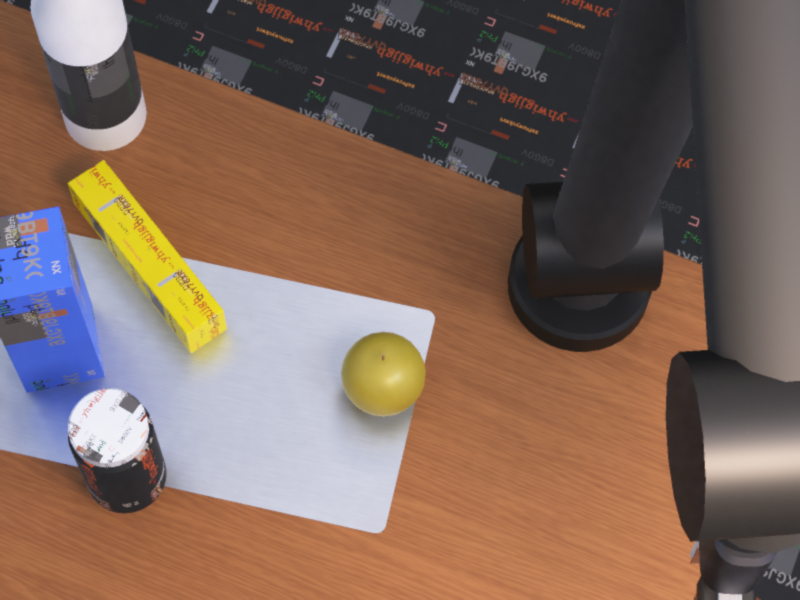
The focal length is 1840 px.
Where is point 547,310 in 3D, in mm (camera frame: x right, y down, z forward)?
(128, 9, 1597)

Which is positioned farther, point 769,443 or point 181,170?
point 181,170

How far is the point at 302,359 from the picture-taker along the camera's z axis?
5.287 feet

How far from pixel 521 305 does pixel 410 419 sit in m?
0.138

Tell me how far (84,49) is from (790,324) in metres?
0.808

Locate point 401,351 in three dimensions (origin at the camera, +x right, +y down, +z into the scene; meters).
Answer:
(0.001, 0.043, 1.548)

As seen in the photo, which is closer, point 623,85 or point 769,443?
point 769,443

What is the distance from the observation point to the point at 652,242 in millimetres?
1504

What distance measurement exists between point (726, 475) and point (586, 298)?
69.3cm

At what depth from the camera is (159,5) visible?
260.0 centimetres

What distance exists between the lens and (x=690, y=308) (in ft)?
5.374

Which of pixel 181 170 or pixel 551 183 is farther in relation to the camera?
pixel 181 170

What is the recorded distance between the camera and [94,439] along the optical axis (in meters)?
1.439

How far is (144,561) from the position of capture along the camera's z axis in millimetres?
1537

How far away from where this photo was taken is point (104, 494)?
1505mm

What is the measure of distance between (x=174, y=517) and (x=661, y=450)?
420mm

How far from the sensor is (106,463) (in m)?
1.435
